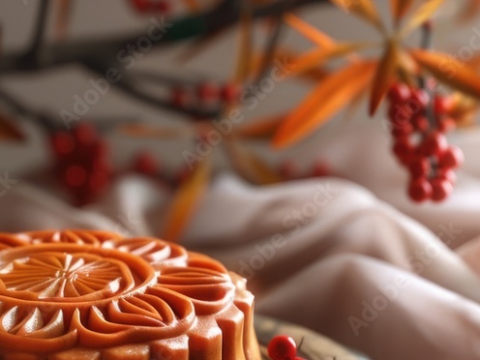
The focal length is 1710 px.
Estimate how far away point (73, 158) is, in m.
1.078
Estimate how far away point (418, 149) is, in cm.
84.7
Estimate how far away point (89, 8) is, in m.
1.136
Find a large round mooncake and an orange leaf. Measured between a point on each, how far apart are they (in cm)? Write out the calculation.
Large round mooncake: pixel (61, 346), depth: about 69.9 cm
Orange leaf: pixel (324, 102), depth: about 90.9 cm
Gap in the image plane: about 17.5 cm
Depth gap = 90.9 - 69.9 = 21.0 cm
Total distance = sqrt(gap in the image plane^2 + depth gap^2) = sqrt(17.5^2 + 21.0^2) = 27.3 cm
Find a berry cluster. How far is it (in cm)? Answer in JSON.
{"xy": [423, 140], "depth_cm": 84.5}
